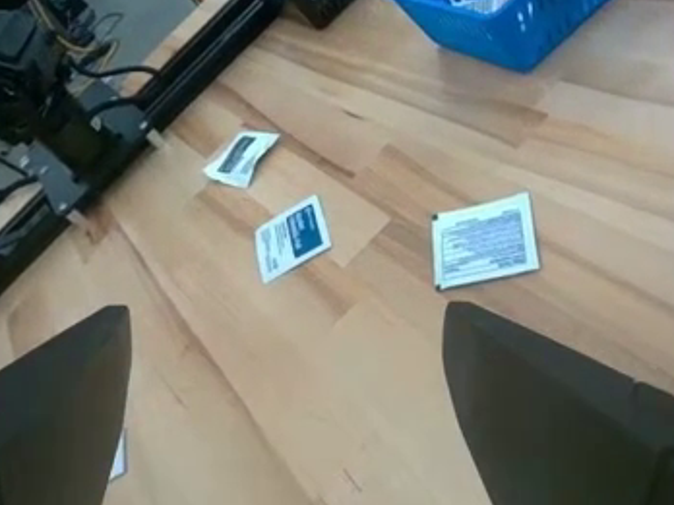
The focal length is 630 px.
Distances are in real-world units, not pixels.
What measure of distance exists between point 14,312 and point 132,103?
0.758 ft

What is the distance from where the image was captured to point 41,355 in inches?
3.01

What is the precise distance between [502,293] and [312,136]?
0.674ft

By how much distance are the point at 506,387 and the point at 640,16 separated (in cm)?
34.9

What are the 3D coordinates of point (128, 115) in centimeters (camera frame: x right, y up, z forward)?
(-20.3, 13.4, 58.3)

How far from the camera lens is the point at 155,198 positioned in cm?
52.3

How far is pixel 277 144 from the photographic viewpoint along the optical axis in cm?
47.8

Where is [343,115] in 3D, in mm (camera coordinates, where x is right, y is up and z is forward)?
(3, 100, 458)

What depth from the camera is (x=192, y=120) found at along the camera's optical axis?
1.872 feet

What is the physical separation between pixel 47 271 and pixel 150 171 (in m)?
0.13

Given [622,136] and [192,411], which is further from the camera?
[192,411]

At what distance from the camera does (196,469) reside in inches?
13.24

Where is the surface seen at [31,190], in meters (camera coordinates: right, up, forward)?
(-0.334, 0.067, 0.641)

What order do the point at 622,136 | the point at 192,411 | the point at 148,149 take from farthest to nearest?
the point at 148,149
the point at 192,411
the point at 622,136

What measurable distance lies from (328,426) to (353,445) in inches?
0.70

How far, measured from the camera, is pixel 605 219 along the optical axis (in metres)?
0.31

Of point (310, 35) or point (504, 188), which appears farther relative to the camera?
point (310, 35)

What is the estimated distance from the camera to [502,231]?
33.2 centimetres

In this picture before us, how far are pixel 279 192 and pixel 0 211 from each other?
412mm

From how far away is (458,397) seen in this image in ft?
0.35

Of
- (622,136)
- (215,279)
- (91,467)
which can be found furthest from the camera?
(215,279)

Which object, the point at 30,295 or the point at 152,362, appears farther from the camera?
the point at 30,295

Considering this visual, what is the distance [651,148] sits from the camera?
31.9 cm
